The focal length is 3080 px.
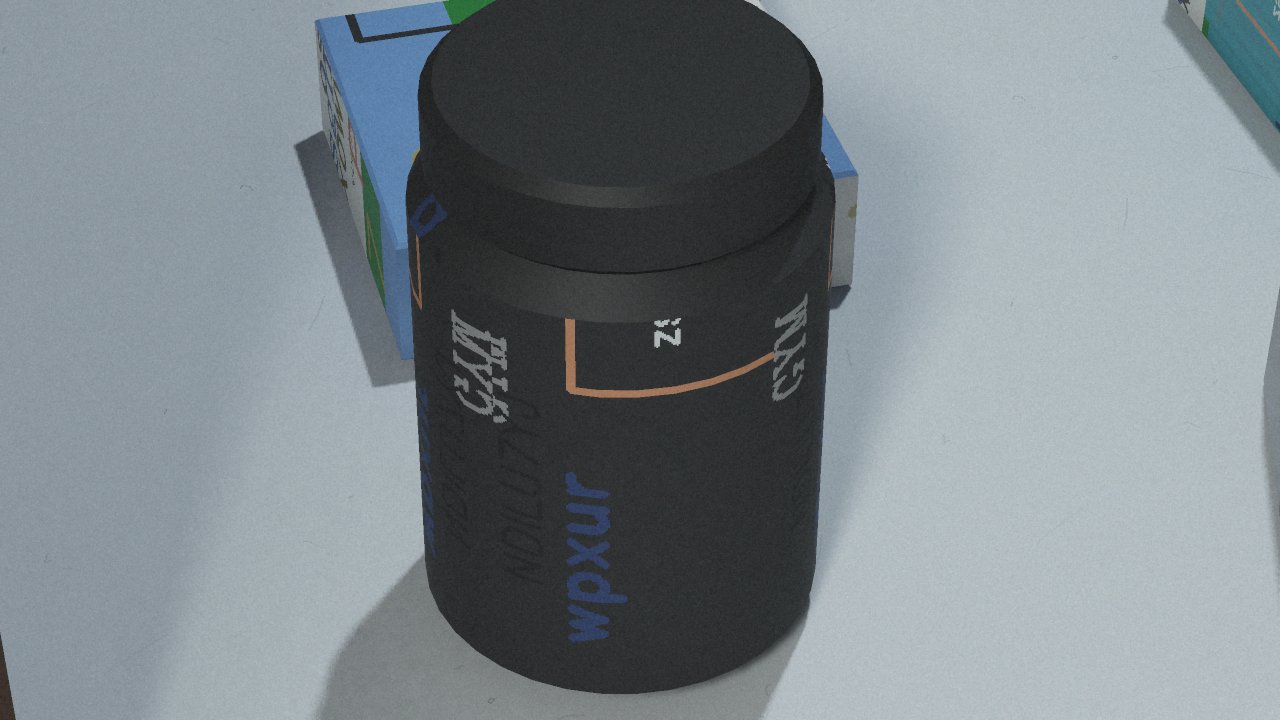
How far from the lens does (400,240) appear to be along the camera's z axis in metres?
0.531

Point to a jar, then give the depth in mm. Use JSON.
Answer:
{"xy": [620, 335], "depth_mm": 430}

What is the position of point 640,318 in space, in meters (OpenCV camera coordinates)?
(0.000, -0.006, 0.428)

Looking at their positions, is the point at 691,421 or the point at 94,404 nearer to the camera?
the point at 691,421

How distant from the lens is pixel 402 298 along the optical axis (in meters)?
0.537

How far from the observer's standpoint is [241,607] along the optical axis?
0.498 metres

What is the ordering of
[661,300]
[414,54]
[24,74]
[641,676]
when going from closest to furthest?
[661,300]
[641,676]
[414,54]
[24,74]

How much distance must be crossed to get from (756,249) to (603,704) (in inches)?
3.41

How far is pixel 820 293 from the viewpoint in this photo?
1.477ft

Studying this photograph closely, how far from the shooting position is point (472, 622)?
47.9 cm

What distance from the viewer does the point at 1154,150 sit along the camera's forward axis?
0.597 m

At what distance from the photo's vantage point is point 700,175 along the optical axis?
0.421 meters

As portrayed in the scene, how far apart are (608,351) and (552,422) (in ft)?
0.054

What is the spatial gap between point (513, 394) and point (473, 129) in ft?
0.129

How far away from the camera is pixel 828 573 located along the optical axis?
19.86 inches

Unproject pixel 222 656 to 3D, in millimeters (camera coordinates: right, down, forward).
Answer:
(-66, 47, 489)

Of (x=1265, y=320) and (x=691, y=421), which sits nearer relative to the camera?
(x=691, y=421)

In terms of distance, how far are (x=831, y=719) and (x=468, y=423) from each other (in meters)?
0.077
